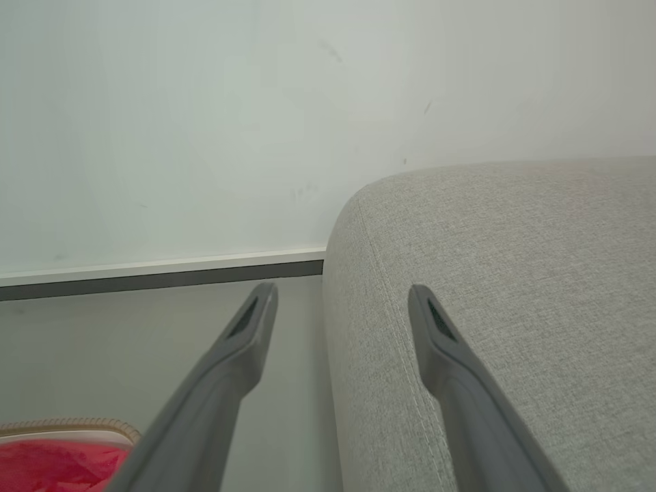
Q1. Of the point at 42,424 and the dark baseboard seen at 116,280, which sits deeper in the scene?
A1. The dark baseboard seen at 116,280 is deeper.

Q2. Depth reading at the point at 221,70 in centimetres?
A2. The depth is 51.0 centimeters.

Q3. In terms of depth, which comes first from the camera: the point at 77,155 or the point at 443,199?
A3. The point at 443,199, by the look of it.

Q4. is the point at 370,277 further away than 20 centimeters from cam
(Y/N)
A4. Y.

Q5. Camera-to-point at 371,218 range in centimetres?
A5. It's 32.4 centimeters away.

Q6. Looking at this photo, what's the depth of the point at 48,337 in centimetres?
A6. It's about 62.4 centimeters away.

